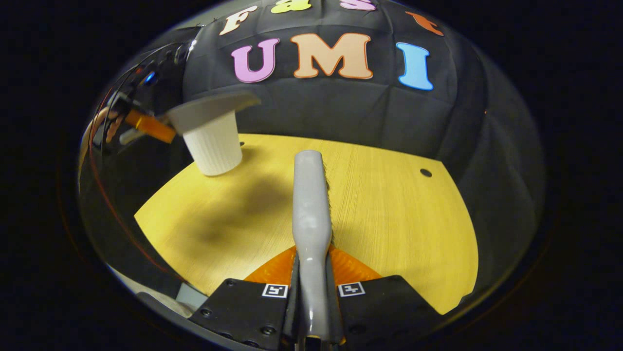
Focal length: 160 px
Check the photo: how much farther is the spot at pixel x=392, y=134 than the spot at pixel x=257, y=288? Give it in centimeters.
52.3 centimeters
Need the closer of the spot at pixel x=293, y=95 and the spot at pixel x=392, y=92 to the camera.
The spot at pixel x=392, y=92
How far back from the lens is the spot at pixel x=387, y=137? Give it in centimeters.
60.6 centimeters
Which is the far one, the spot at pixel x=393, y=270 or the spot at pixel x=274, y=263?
The spot at pixel x=393, y=270
